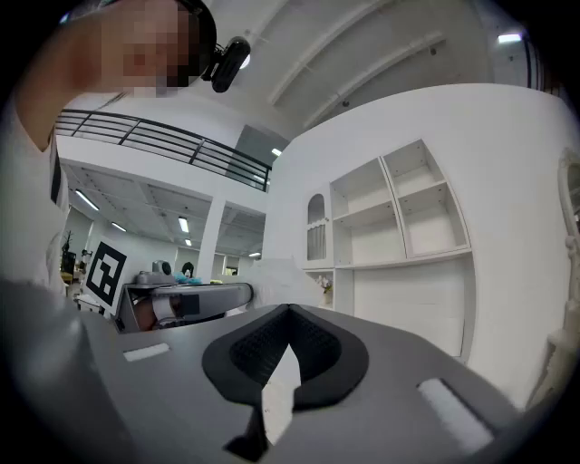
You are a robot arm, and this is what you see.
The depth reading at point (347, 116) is 1.4m.
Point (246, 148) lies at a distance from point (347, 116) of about 3.0m.
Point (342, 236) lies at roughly 0.9m from the camera.
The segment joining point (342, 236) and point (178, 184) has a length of 2.4m.
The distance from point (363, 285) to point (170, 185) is 2.8m.
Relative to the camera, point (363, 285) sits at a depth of 0.9m.
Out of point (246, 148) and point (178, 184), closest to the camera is point (178, 184).
